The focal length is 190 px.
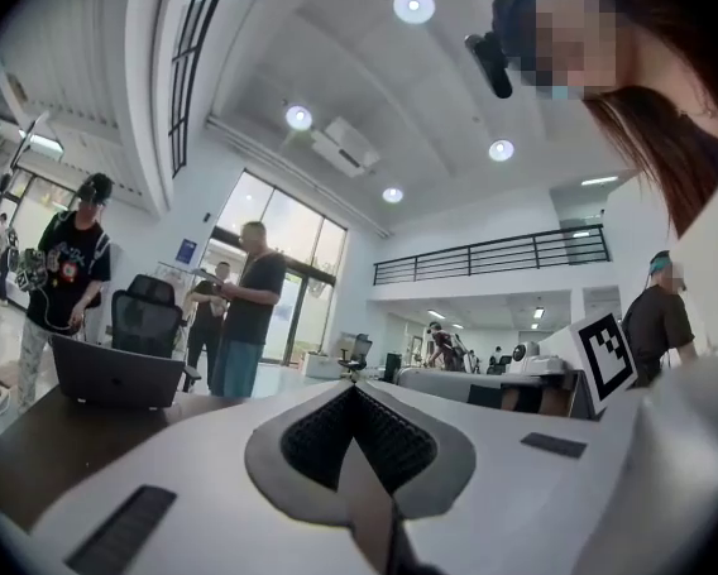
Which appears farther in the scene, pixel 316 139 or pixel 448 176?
pixel 448 176

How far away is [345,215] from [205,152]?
4.030 m

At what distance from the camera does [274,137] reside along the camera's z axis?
12.758 ft

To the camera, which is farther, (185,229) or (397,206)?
(397,206)

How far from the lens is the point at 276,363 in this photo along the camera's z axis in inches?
163.34

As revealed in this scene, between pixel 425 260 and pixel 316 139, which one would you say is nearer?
pixel 316 139

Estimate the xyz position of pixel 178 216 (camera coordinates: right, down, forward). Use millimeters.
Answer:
(-3398, -1361, 2654)

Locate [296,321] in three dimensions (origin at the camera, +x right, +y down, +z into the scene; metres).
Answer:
(-1.554, 0.853, 4.558)

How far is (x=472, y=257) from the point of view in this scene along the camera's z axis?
4.122 m

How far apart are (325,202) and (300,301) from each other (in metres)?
2.870

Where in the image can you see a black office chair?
(148, 325)

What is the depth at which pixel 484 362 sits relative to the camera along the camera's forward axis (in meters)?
6.552

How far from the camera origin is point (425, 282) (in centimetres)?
479.1

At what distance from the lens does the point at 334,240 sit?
552.7cm

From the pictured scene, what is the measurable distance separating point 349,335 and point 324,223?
131.83 inches

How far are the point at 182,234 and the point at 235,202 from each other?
1436mm

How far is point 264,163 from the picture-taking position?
152.01 inches

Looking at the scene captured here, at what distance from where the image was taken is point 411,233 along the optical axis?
573.2cm
